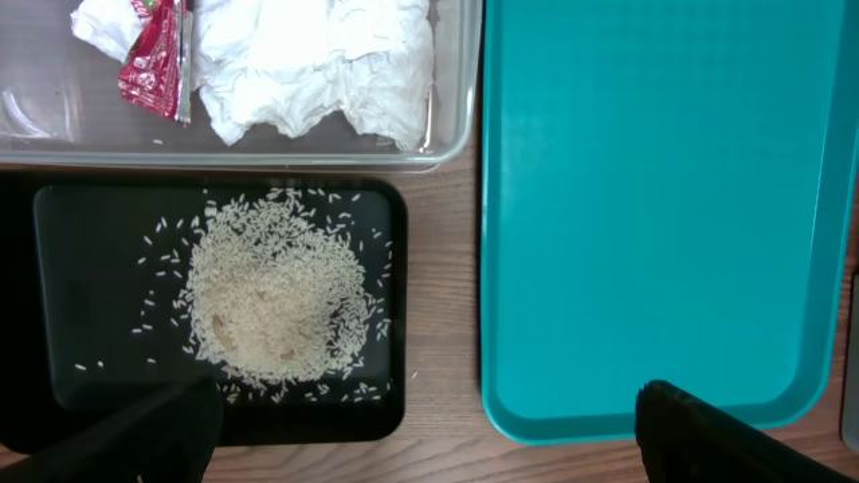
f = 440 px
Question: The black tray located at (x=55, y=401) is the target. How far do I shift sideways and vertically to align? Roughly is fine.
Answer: left by 28 centimeters; down by 17 centimeters

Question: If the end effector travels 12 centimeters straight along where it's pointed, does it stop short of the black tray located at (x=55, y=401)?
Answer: yes

